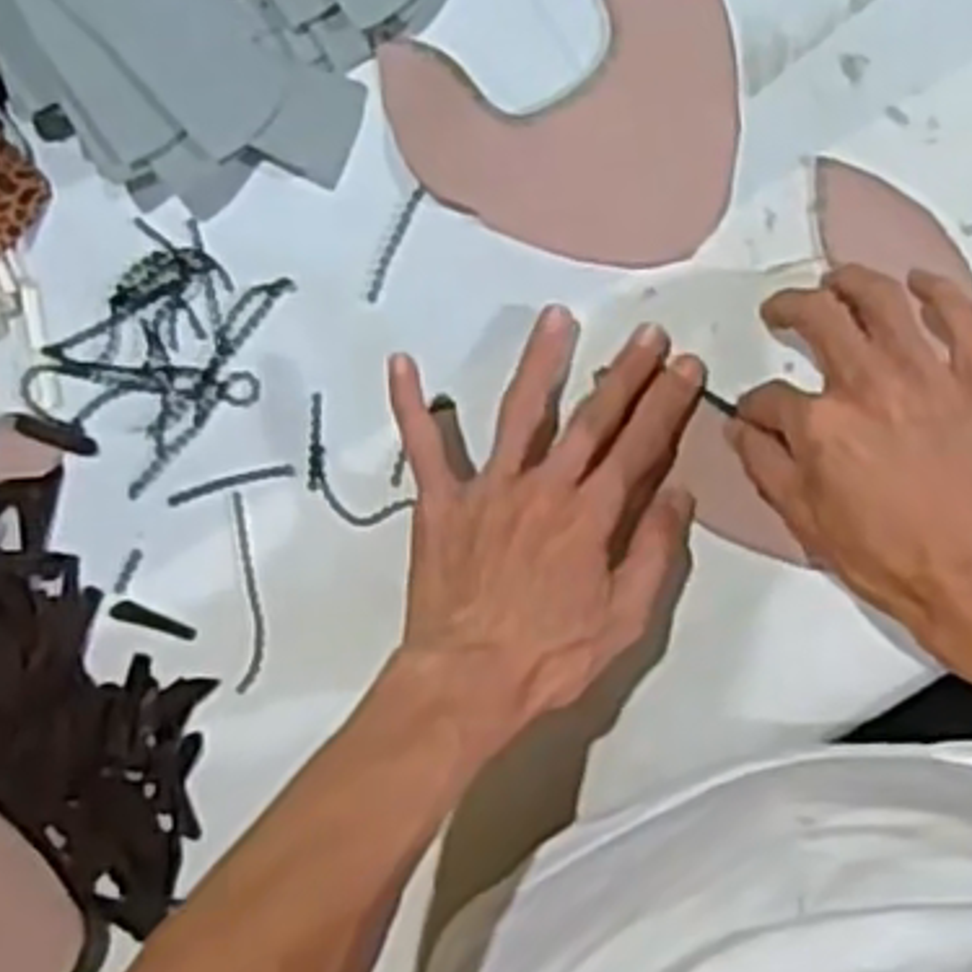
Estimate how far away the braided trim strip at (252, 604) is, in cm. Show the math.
Endpoints: (242, 493), (247, 693)
Actual size ~ 9.1 cm
Size in the image = sqrt((247 - 242)**2 + (693 - 493)**2) = 200 px
Focal length ~ 1470 px
Depth = focal length * actual size / size in the image = 1470 * 9.1 / 200 = 66.9 cm
